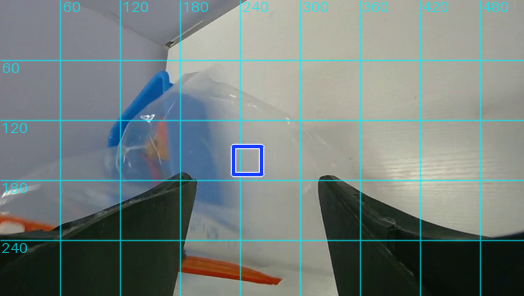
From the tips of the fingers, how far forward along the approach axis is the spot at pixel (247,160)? 0.237 m
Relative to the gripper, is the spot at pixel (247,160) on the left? yes
